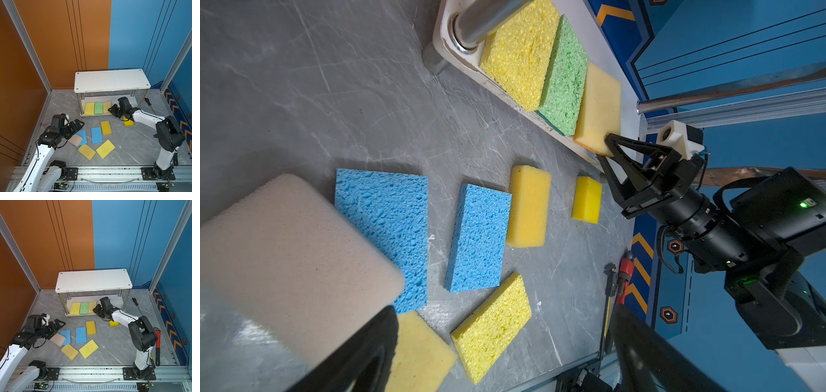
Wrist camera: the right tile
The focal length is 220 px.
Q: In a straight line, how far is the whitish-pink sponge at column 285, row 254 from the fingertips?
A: 14.9 centimetres
